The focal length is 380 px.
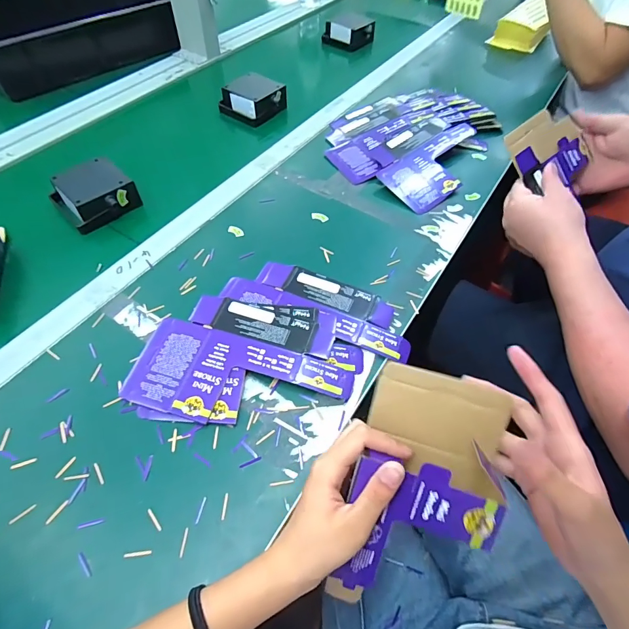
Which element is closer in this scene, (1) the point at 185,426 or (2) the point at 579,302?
(1) the point at 185,426

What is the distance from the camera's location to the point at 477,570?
0.41 m

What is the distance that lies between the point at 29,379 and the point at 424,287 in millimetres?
434

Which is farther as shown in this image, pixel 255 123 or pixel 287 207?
pixel 255 123

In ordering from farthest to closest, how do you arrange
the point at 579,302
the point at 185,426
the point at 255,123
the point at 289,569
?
the point at 255,123
the point at 579,302
the point at 185,426
the point at 289,569

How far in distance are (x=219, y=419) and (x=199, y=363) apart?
0.200ft

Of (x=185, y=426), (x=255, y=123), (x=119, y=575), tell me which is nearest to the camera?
(x=119, y=575)

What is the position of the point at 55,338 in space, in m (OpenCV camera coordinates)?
(-0.274, 0.025, 0.407)

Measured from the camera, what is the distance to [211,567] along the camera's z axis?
302 millimetres

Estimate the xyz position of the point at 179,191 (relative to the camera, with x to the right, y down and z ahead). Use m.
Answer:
(-0.250, -0.228, 0.715)

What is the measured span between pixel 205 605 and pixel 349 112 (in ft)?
2.31

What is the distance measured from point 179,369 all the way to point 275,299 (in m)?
0.13

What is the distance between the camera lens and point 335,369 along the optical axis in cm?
39.1

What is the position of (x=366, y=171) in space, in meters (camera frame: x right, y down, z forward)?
(0.079, -0.217, 0.582)

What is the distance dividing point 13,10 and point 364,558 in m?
1.11

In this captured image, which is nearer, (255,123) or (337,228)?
(337,228)

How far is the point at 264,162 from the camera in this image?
0.59 metres

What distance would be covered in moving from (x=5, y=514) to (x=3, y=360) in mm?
151

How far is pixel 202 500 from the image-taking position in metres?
0.32

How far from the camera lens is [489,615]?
0.39 m

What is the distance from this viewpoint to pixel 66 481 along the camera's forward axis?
32.8 centimetres

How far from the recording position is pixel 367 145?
0.61 m

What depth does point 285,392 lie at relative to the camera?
1.252ft
